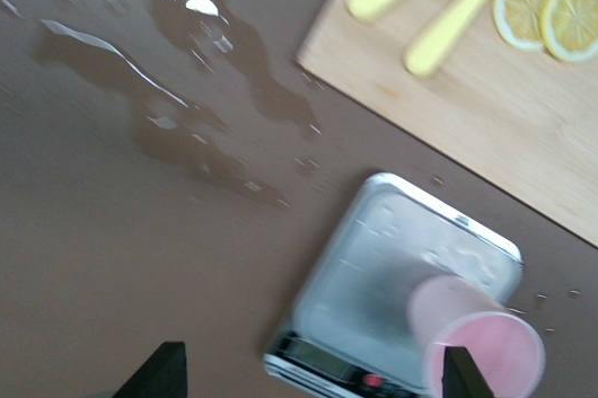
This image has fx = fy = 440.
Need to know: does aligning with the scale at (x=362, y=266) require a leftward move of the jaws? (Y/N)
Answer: N
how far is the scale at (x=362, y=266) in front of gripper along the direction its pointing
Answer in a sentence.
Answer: Along the gripper's pointing direction, the scale at (x=362, y=266) lies ahead of the fingertips by 18.0 cm.
